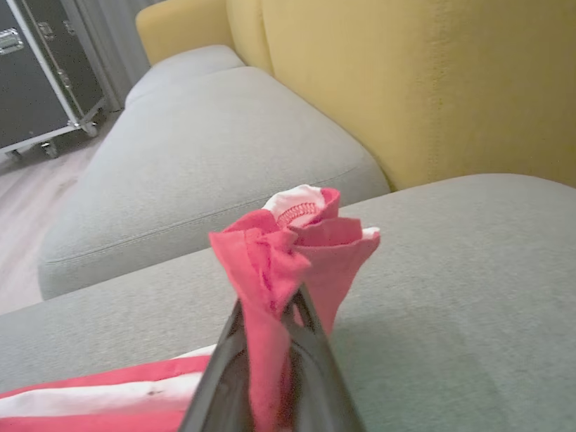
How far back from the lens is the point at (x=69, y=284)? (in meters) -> About 0.47 meters from the camera.
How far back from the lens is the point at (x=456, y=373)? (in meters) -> About 0.18 meters from the camera.
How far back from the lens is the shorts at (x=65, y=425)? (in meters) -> About 0.14 meters from the camera.
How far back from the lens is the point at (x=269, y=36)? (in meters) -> About 1.33 meters from the camera.
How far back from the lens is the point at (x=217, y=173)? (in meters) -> About 0.54 meters from the camera.
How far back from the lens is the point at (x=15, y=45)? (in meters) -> About 1.96 meters from the camera.
